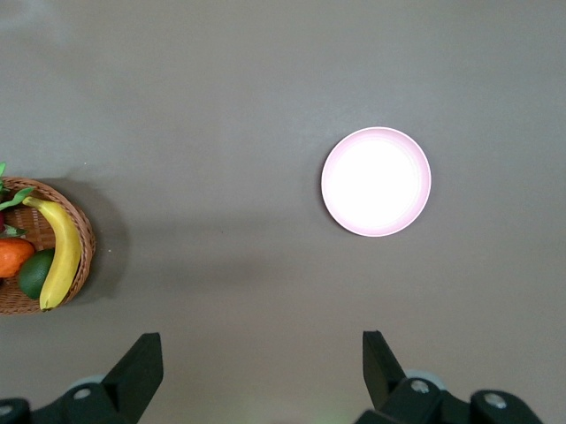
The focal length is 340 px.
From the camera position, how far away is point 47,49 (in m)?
0.615

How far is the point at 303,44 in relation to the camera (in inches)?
23.82

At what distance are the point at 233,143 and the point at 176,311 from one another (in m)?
0.348

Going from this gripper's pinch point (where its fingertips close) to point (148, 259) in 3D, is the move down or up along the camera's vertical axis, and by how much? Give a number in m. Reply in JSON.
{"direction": "down", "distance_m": 0.030}

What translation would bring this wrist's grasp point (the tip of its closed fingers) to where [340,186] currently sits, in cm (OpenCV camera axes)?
(11.3, -10.9, 46.6)

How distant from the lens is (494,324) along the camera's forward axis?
0.668 meters

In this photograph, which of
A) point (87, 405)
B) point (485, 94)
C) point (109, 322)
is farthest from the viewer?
point (109, 322)

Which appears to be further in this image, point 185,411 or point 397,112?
point 185,411

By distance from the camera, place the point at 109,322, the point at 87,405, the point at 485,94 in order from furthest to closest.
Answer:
the point at 109,322 → the point at 485,94 → the point at 87,405

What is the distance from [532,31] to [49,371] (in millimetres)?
1130

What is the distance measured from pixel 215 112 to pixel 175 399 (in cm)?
58.6

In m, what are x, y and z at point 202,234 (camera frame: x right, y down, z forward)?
(-0.158, 0.041, 0.656)

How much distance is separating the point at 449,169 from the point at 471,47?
0.216 meters

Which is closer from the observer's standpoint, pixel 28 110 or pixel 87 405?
pixel 87 405

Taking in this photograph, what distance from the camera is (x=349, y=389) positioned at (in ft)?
2.273

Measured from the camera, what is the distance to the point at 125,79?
2.032ft

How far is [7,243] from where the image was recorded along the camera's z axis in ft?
1.974

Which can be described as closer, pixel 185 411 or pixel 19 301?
pixel 19 301

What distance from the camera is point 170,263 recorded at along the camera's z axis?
0.665 metres

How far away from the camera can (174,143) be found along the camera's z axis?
2.077 feet

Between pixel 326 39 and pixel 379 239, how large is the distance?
378 millimetres

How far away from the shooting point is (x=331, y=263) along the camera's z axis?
2.160 ft

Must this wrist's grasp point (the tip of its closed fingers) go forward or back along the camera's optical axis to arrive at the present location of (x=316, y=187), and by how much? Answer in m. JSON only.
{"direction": "forward", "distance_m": 0.476}

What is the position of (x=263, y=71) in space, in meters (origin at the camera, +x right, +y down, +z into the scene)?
(-0.038, -0.254, 0.613)

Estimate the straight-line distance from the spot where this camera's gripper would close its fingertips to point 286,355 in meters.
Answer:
0.569

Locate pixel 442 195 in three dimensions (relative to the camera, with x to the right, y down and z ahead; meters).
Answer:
(0.294, -0.033, 0.636)

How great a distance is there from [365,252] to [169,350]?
440 millimetres
